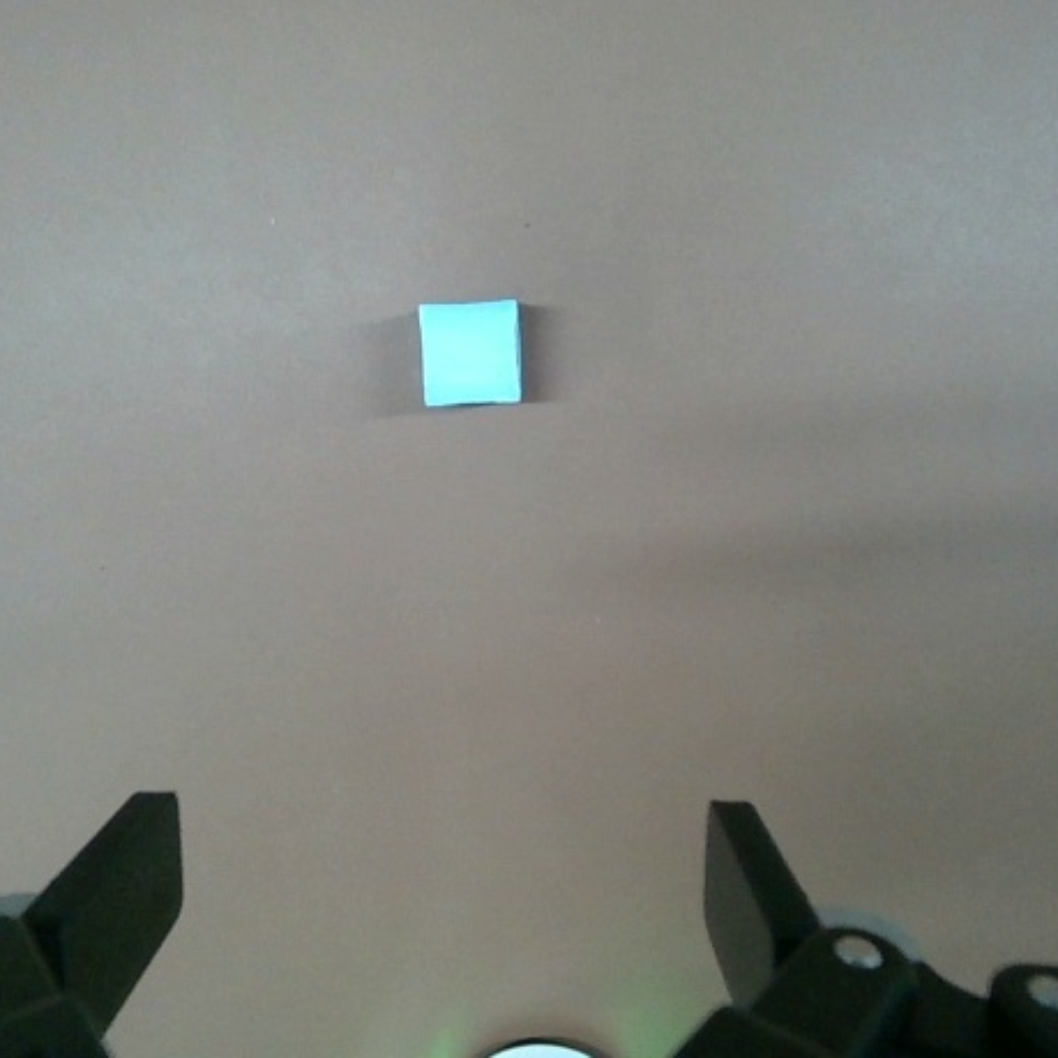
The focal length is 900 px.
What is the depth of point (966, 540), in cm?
60.7
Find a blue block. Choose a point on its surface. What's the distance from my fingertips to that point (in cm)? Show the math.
Where the fingertips would meet: at (444, 852), depth ≈ 16.4 cm
Blue block: at (471, 342), depth ≈ 53.8 cm
Forward = object depth - fingertip depth = 53.8 - 16.4 = 37.4 cm
Right of the fingertips ≈ -0.7 cm
Down from the fingertips ≈ -16.6 cm
Straight-line distance = √(forward² + right² + down²) = √(37.4² + (-0.7)² + (-16.6)²) = 40.9 cm
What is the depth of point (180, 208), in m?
0.58
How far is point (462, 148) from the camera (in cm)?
56.7
